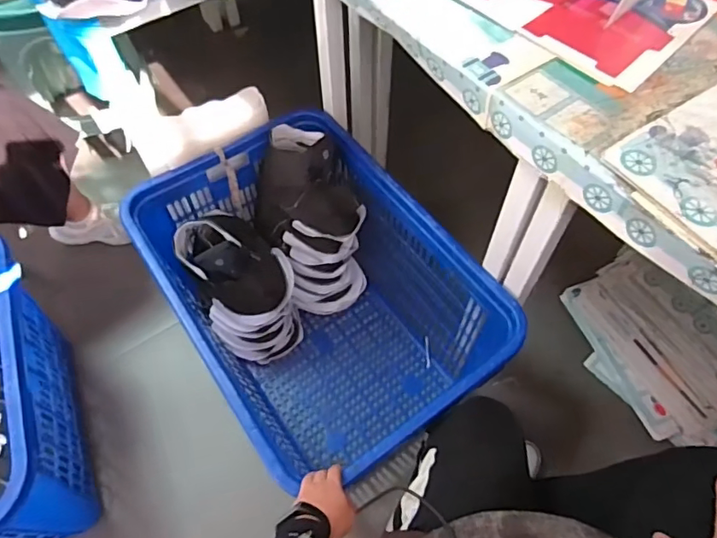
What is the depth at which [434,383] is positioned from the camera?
4.120 ft

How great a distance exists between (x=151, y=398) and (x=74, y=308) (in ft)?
1.413

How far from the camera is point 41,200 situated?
1.174 meters

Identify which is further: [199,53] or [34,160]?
[199,53]

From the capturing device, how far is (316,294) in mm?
1323

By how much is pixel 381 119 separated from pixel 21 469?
3.659 feet

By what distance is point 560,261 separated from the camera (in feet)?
4.456

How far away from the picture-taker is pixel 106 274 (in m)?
1.466

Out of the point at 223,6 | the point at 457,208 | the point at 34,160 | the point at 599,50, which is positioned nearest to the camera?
the point at 599,50

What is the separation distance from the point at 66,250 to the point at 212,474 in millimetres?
740

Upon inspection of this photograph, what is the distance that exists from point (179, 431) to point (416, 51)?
0.947 m

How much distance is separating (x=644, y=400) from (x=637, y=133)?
0.843 meters

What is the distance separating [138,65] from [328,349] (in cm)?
112.3

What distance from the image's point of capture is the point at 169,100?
174.4 centimetres

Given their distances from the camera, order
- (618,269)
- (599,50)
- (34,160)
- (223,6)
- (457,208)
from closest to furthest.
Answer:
1. (599,50)
2. (34,160)
3. (618,269)
4. (457,208)
5. (223,6)

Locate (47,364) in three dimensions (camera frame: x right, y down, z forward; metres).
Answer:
(-0.640, 0.196, 1.077)

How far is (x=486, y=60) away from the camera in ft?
2.410

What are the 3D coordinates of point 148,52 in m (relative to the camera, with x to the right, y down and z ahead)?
(-0.768, -0.794, 1.920)

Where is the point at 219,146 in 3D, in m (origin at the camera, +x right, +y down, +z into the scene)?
(-0.310, -0.274, 1.171)

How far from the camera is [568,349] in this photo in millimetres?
1343

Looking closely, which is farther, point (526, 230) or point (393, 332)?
point (393, 332)

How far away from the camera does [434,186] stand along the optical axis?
5.419ft

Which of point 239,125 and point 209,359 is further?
point 239,125
